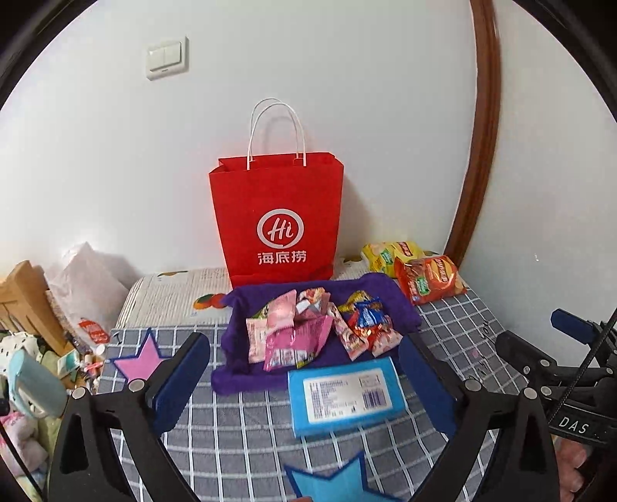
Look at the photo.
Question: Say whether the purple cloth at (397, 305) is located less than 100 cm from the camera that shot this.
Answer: Yep.

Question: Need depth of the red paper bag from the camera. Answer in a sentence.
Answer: By my estimate, the red paper bag is 40.9 cm from the camera.

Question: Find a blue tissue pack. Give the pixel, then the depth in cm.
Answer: (345, 394), 27.9 cm

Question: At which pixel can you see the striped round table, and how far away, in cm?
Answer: I can't spot any striped round table.

